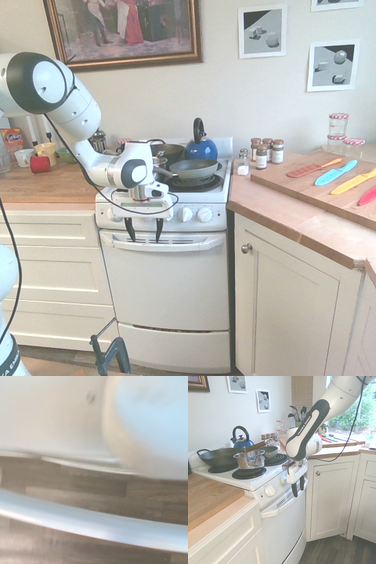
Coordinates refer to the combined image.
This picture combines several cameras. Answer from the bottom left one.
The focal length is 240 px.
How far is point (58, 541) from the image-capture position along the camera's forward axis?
96.7cm

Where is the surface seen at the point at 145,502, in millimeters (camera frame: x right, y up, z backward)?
(203, -130, -939)

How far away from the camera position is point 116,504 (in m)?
0.948

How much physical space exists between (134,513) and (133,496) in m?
0.069

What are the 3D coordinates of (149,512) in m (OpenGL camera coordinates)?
(0.219, -0.170, -0.940)

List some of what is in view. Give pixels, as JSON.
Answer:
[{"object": "blurred white handle", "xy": [91, 522]}]

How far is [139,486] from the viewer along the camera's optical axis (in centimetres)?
93.9

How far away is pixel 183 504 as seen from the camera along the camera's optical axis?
36.57 inches

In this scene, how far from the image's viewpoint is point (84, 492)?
0.955 m

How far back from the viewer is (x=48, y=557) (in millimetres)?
971

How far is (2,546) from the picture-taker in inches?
38.77

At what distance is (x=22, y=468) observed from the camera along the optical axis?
970 mm

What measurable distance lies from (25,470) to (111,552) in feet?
1.562

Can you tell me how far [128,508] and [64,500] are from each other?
0.851 feet

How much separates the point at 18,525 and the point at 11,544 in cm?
8.3
